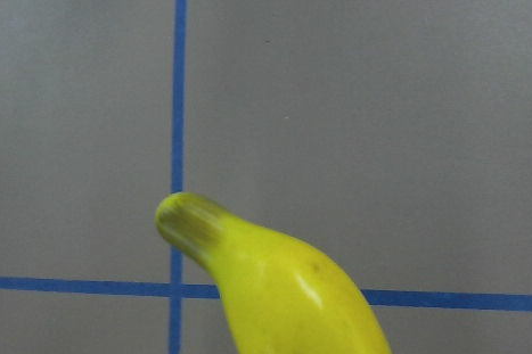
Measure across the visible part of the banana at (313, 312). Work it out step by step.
Real size ≈ 3.5 cm
Endpoints: (238, 349), (359, 290)
Size in pixels = √((359 − 238)² + (349 − 290)²) = 135 px
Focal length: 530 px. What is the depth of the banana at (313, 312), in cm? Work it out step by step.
Distance from the camera = focal length × real size ÷ size in pixels = 530 × 3.5 ÷ 135 = 13.7 cm
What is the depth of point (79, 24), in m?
0.481
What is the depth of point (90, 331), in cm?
43.6
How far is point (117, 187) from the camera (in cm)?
44.2
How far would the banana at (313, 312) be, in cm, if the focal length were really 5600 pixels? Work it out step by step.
Distance from the camera = focal length × real size ÷ size in pixels = 5600 × 3.5 ÷ 135 = 145.2 cm
